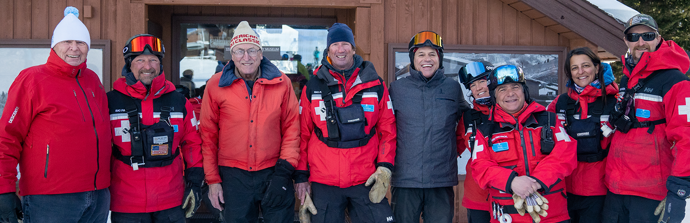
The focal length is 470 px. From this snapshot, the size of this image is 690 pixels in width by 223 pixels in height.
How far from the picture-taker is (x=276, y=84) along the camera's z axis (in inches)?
128

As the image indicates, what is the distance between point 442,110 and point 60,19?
4100 mm

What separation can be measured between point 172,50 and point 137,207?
11.3 ft

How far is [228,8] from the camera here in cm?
607

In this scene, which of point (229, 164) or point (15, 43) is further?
point (15, 43)

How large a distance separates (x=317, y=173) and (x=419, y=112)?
819mm

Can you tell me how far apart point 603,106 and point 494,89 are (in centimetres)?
77

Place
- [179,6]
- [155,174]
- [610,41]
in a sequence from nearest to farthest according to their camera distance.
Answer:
[155,174]
[610,41]
[179,6]

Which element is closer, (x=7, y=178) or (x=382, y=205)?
(x=7, y=178)

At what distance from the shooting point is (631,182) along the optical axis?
2.82 m

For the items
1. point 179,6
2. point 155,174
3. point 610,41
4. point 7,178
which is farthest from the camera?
point 179,6

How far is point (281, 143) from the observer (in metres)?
3.28

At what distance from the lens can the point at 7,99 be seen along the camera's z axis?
102 inches

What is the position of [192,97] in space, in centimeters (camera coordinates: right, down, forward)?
(-187, -17, 576)

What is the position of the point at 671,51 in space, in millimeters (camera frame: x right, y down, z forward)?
(1980, -362, 2800)

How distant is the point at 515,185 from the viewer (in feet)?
8.95

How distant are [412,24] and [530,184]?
2.87 meters

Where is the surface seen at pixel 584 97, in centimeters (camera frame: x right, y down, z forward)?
(163, -10, 316)

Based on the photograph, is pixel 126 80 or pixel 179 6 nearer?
pixel 126 80

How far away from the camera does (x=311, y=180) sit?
3.24 meters

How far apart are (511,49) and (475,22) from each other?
1.67 ft

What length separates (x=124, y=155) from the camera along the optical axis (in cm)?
301

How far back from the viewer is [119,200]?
2975 mm
